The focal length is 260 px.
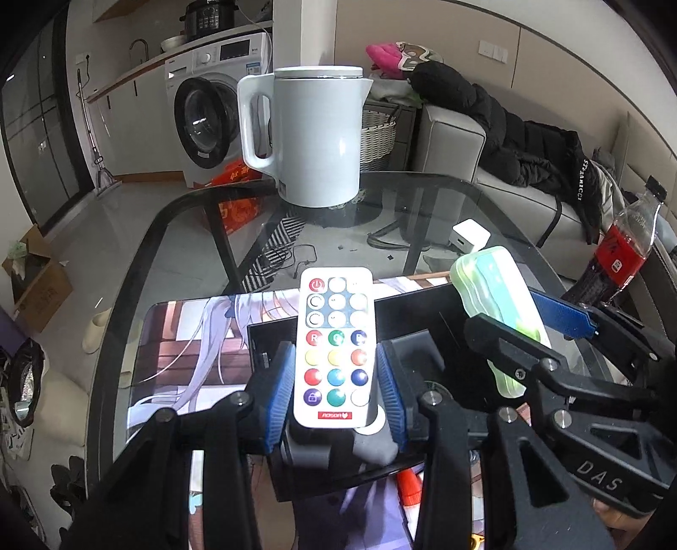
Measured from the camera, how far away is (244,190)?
0.45 m

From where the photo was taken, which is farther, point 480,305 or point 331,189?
point 331,189

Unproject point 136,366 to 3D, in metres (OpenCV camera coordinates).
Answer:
(-0.217, 0.092, 0.207)

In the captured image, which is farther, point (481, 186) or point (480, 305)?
point (481, 186)

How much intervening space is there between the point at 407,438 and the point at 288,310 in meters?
0.21

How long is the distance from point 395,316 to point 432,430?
15.2cm

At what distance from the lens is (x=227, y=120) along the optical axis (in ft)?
2.97

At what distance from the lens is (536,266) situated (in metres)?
0.34

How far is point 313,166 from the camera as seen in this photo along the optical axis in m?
0.36

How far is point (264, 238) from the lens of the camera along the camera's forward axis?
0.35 meters

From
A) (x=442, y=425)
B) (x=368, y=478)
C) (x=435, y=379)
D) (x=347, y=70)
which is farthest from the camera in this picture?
(x=347, y=70)

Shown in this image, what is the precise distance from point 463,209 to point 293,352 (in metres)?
0.45

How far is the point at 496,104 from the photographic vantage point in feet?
2.64

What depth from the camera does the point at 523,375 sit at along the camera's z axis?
0.08 m

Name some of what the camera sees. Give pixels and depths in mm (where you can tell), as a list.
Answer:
- printed mat (177, 351): 226 mm
- glass counter (321, 236)
- white remote (334, 346): 124 mm
- cola bottle (617, 253)
- black tray (423, 305): 215 mm
- kettle (313, 135): 326 mm

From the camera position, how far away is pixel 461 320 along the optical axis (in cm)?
20.4

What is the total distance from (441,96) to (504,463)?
1.12 metres

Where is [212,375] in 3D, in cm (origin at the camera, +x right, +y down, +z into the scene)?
(-11.8, 8.9, 21.4)
